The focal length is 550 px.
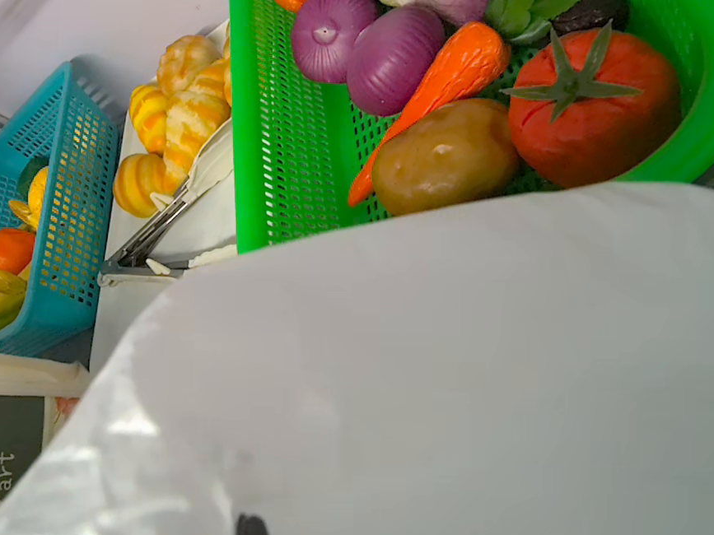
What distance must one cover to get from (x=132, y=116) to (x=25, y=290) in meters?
0.232

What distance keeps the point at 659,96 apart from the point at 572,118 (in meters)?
0.034

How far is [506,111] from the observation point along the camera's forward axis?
34.7 cm

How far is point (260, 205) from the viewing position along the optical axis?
369 mm

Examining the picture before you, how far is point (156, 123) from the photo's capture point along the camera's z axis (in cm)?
60.4

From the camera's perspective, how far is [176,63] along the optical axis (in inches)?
23.06

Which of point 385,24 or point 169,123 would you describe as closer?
point 385,24

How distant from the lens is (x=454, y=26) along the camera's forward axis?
15.63 inches

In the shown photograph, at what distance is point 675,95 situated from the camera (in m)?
0.290

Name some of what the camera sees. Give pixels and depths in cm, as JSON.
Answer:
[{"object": "tomato", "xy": [589, 108], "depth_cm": 29.0}]

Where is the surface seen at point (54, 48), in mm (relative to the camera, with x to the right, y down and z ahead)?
(-390, -268, 639)

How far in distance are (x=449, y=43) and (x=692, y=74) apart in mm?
132

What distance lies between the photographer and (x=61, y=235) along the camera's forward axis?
573 millimetres

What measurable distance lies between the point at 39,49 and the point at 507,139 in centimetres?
60.7

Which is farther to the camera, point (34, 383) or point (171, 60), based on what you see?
point (171, 60)

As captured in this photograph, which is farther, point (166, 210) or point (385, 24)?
point (166, 210)

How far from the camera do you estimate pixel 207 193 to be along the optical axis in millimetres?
550

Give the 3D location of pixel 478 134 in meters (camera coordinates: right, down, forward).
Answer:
(0.065, -0.072, 0.338)
